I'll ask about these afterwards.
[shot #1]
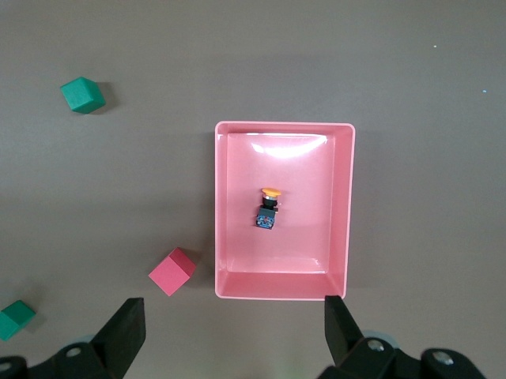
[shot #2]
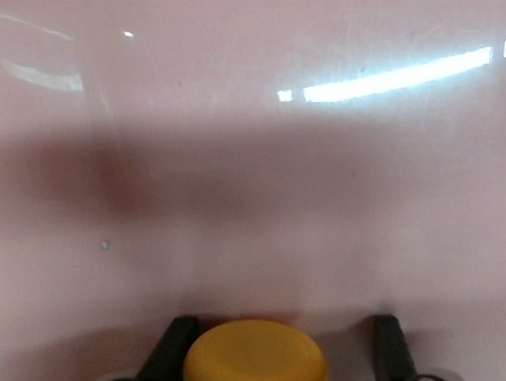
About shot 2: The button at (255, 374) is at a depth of 13.3 cm.
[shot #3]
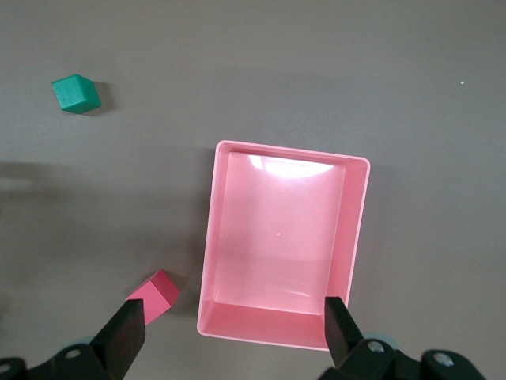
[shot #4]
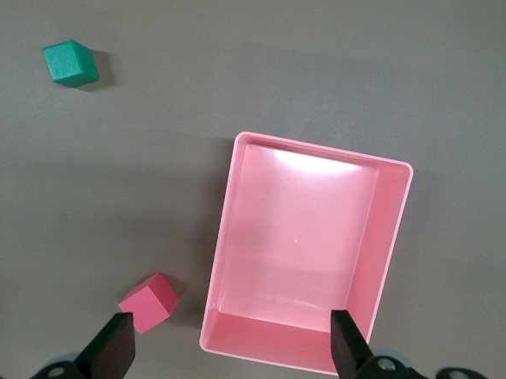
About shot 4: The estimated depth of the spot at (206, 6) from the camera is 51.0 cm.
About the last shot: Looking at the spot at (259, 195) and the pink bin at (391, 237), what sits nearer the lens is the pink bin at (391, 237).
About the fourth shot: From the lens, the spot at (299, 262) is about 55.7 cm away.
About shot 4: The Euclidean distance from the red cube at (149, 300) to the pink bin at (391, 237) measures 36.9 cm.
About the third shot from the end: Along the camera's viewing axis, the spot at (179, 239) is 15.6 cm out.
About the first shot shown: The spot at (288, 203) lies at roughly 63.4 cm from the camera.
